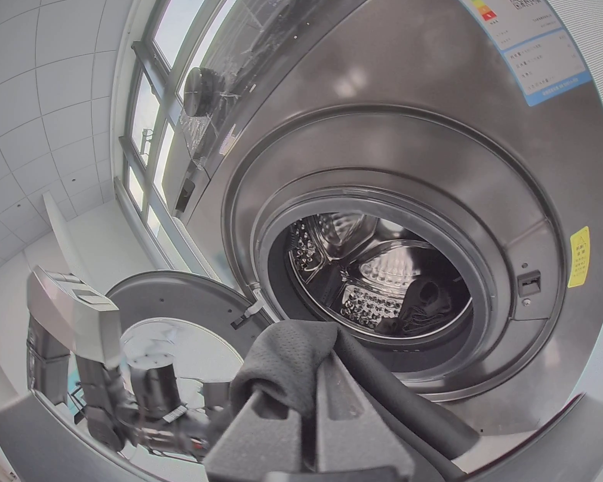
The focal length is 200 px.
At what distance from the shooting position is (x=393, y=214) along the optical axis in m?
0.15

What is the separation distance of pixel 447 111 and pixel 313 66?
102 millimetres

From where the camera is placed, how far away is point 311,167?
184mm

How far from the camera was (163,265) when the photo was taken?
3.19m

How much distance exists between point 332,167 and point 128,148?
345.8 centimetres

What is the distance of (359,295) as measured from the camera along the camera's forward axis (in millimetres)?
569

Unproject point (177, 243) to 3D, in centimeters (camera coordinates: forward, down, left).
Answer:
(255.4, 3.8, 175.3)

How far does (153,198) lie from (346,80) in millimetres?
3136

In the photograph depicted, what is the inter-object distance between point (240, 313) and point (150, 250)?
3.85 m

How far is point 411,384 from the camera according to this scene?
0.869 ft

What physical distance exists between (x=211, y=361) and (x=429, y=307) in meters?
0.41

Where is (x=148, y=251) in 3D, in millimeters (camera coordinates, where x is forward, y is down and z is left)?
(3145, 208, 2815)

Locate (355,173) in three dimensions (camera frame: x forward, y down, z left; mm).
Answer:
(163, -58, -46)

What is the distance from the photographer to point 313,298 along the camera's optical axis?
0.40 meters

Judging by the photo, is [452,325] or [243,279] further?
[243,279]

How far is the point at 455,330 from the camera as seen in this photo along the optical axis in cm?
23.1

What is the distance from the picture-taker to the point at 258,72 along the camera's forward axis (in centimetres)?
14.3

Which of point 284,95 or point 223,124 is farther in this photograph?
point 223,124

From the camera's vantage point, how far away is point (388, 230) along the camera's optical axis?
1.507 ft

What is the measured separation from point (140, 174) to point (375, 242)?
3139 millimetres

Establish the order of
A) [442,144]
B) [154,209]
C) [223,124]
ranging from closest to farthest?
[442,144] < [223,124] < [154,209]

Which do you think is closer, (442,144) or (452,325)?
(442,144)

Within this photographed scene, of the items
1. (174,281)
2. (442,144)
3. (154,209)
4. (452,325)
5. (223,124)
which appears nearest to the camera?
(442,144)
